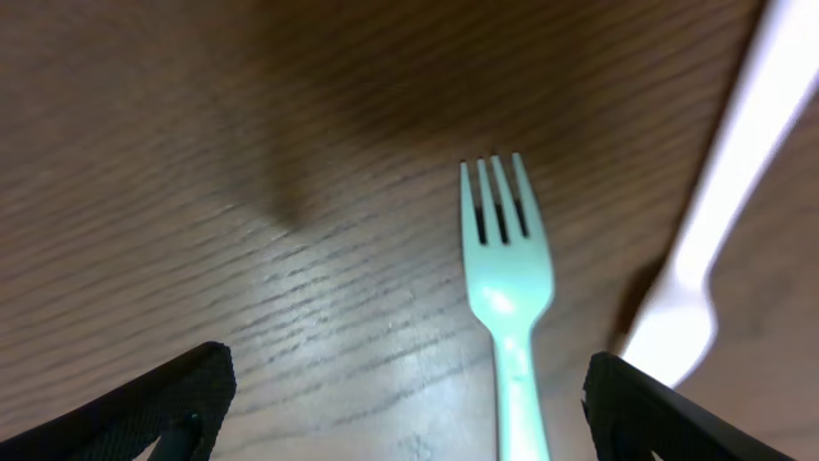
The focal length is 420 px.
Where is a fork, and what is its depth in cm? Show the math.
Pixel: (507, 263)
Endpoints: (474, 313), (548, 304)
Span in the image = sqrt((548 - 474)**2 + (313 - 304)**2) = 75 px
Physical span ~ 2.4 cm
Distance from the camera = focal length * physical span / span in the image = 420 * 2.4 / 75 = 13.4 cm
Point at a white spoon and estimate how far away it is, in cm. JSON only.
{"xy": [672, 333], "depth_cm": 13.7}
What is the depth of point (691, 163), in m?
0.122
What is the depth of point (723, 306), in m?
0.137
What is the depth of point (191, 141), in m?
0.119
